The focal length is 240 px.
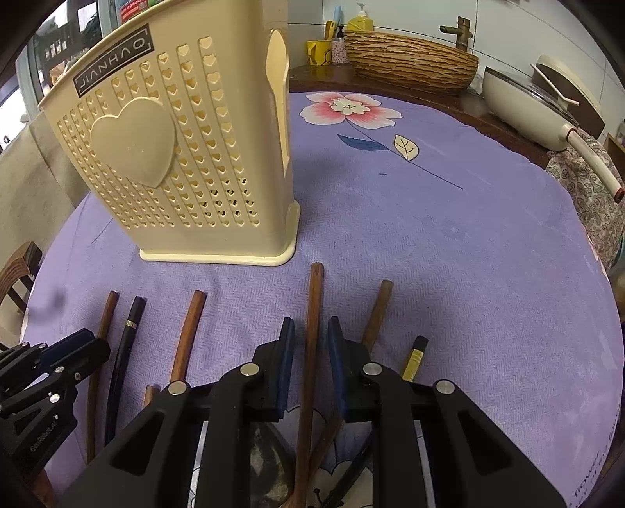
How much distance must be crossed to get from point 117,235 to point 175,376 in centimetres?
16.6

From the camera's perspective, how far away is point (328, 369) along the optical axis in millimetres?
116

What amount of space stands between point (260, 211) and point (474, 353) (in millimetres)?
146

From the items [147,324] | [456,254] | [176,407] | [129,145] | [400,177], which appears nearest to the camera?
[176,407]

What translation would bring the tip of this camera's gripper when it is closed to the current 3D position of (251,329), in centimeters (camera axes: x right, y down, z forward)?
(-3.6, 0.1, 0.1)

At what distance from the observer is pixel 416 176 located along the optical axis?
0.21 metres

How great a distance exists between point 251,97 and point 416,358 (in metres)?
0.14

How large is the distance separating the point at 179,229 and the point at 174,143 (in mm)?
65

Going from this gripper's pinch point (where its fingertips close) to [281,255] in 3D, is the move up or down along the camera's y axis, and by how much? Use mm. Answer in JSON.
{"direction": "up", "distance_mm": 42}

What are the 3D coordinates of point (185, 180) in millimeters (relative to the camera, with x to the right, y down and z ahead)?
(-61, -40, 99)

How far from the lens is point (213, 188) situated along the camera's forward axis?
0.10 m

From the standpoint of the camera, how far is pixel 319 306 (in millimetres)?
135

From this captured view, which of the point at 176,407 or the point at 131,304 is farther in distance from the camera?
the point at 131,304

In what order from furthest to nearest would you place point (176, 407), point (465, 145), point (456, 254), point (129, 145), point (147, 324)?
point (465, 145) > point (456, 254) > point (147, 324) > point (129, 145) > point (176, 407)

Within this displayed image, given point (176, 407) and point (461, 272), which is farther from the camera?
point (461, 272)

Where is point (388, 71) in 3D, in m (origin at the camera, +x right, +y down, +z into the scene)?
(0.180, -0.451, 0.410)

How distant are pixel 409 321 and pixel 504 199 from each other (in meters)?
0.18

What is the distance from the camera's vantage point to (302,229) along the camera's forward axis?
17.1cm

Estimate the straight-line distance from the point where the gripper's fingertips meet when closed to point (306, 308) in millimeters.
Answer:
14

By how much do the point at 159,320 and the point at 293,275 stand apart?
0.313 feet

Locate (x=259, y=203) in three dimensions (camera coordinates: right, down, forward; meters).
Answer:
(-0.026, -0.030, 0.114)

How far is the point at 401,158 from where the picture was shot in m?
0.22

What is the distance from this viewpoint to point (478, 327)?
0.391ft

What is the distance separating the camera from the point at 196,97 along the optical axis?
64mm

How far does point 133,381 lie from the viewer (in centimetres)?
10.8

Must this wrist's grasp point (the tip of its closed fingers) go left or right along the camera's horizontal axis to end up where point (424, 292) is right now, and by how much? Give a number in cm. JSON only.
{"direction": "right", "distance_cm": 6.9}
